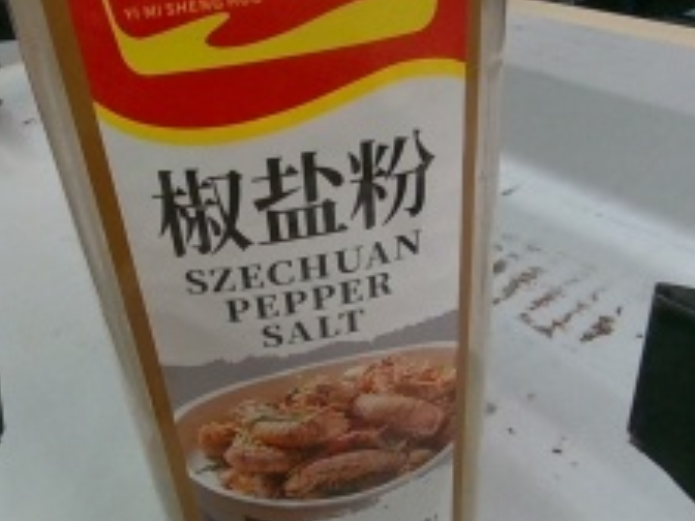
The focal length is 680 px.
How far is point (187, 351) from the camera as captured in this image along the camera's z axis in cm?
10.9

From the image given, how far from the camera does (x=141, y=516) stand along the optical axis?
18.1 centimetres

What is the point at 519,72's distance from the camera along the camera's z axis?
0.434m

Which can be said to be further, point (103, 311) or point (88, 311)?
point (88, 311)

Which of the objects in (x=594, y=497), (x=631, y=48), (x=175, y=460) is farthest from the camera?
(x=631, y=48)

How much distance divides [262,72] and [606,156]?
11.13 inches

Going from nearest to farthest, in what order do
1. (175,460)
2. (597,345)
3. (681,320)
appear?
(681,320) → (175,460) → (597,345)

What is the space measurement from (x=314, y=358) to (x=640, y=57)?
1.319ft

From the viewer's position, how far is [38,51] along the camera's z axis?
0.085m

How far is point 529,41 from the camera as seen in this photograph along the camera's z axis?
1.570 ft

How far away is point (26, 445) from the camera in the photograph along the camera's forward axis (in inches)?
7.96

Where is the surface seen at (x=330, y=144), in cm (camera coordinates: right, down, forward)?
(-0.3, -1.6, 9.5)

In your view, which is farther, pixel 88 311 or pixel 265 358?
pixel 88 311

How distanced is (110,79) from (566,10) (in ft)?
1.705

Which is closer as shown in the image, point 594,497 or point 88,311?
point 594,497

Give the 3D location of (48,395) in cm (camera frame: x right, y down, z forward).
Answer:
(-10.3, 4.7, 22.0)

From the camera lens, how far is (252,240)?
0.326 feet

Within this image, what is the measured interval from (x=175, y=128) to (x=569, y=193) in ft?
0.823

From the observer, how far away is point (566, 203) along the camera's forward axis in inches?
11.97

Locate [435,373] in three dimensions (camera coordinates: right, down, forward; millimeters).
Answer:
(15, 20, 123)

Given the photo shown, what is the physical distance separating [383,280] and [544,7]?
0.505 meters

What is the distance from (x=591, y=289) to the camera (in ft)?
0.836

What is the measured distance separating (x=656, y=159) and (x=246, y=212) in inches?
11.18
